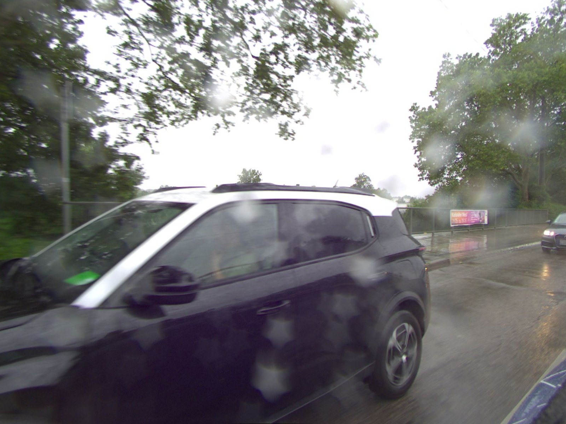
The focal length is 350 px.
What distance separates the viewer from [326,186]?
9.04ft

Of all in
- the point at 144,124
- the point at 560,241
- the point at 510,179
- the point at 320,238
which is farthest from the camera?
the point at 510,179

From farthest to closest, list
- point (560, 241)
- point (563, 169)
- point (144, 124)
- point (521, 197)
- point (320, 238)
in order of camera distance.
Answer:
point (563, 169) → point (521, 197) → point (560, 241) → point (144, 124) → point (320, 238)

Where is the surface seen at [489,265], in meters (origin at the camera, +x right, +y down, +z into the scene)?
(5.09, 1.28, 8.91)

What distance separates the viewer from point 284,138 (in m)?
10.5

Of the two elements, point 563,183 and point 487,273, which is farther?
point 563,183

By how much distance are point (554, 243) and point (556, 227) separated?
51 centimetres

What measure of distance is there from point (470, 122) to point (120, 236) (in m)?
31.6

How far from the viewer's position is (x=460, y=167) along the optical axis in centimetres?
2793

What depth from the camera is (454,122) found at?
28.7 m

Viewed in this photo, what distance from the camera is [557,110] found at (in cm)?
2602

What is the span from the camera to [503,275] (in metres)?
7.63

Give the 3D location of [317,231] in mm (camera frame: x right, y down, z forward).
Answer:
(321, 183, 3378)

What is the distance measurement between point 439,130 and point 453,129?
2.91m

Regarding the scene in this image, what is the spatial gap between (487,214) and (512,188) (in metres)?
14.8

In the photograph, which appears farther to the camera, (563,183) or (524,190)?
(563,183)

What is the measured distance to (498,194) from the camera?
3258cm

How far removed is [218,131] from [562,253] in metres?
11.8

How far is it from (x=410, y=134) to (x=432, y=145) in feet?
7.68

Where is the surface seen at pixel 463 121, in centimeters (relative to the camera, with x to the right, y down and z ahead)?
(1569, -761, 3122)

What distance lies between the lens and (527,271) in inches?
318

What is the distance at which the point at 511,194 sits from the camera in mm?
31763

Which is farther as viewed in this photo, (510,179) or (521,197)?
(510,179)
